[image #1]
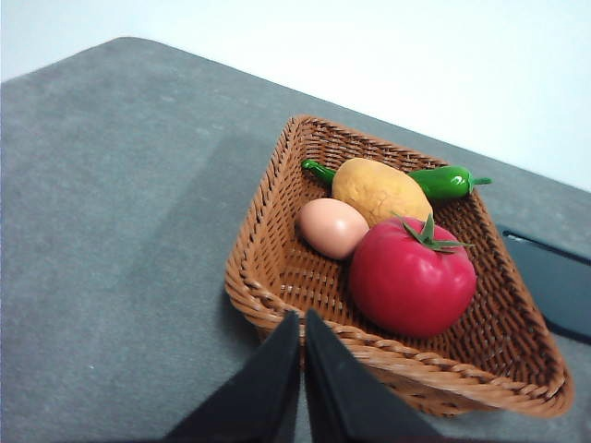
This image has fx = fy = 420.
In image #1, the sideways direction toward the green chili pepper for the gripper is right.
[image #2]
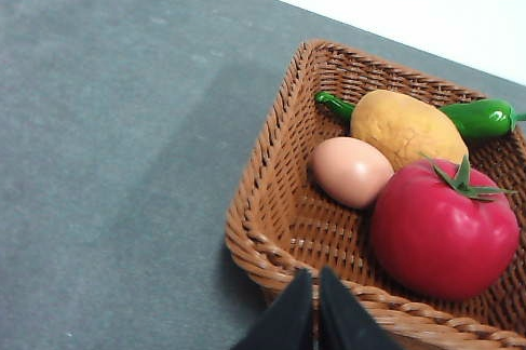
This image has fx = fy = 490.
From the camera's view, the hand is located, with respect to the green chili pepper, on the left.
